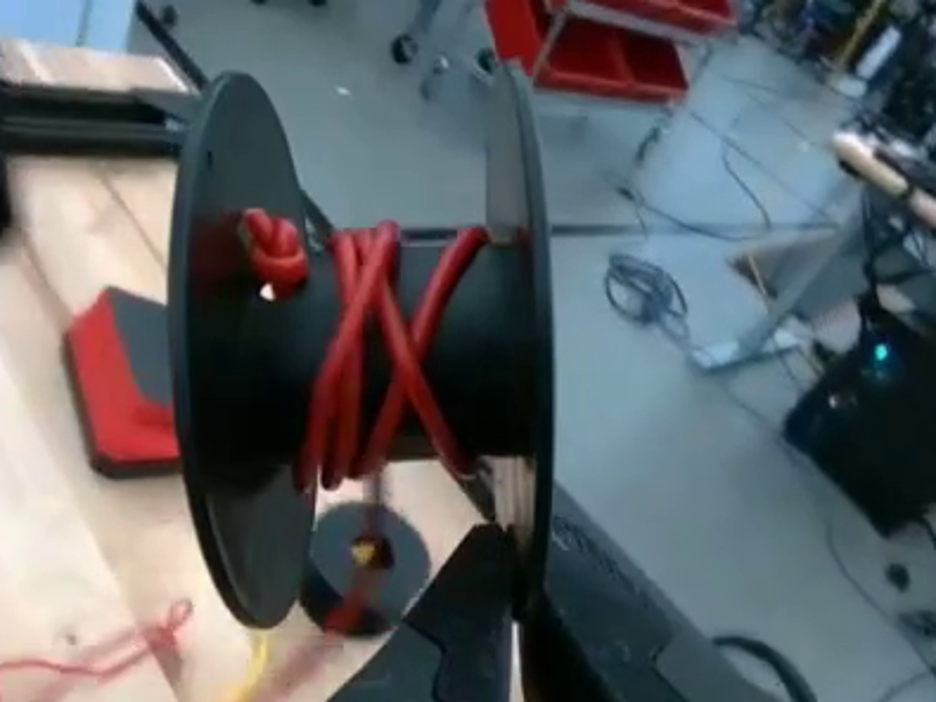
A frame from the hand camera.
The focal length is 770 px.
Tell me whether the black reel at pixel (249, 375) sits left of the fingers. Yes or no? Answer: Yes.
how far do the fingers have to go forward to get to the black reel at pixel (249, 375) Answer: 0.2 inches.
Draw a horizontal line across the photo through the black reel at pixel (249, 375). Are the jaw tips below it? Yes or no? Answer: Yes.
